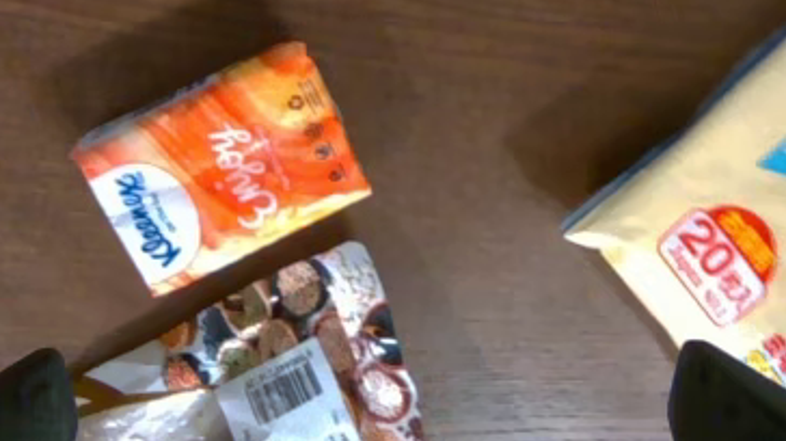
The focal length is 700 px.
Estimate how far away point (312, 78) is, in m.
0.208
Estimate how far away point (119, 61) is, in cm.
22.4
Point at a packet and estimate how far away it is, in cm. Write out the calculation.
Location: (219, 167)
Endpoints: (111, 222), (336, 111)
Apparent span = sqrt((336 - 111)^2 + (222 - 111)^2) = 251 px
Physical span ≈ 7.3 cm
Depth = focal length * physical span / apparent span = 700 * 7.3 / 251 = 20.4 cm
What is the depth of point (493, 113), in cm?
24.4
